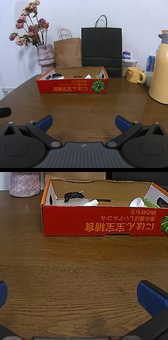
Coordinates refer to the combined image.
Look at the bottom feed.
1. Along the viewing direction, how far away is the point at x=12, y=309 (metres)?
It's roughly 0.258 m from the lens.
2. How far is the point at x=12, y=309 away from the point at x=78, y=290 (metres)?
0.098 m or so.
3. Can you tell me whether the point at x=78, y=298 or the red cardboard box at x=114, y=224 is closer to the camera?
The point at x=78, y=298 is nearer.
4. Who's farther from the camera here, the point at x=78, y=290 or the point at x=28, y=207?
Probably the point at x=28, y=207.
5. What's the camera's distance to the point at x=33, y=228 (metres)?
0.451 m, roughly.
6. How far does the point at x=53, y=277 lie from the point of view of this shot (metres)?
I'd estimate 0.322 m.
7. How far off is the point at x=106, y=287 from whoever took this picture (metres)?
The point at x=106, y=287 sits about 0.307 m away.
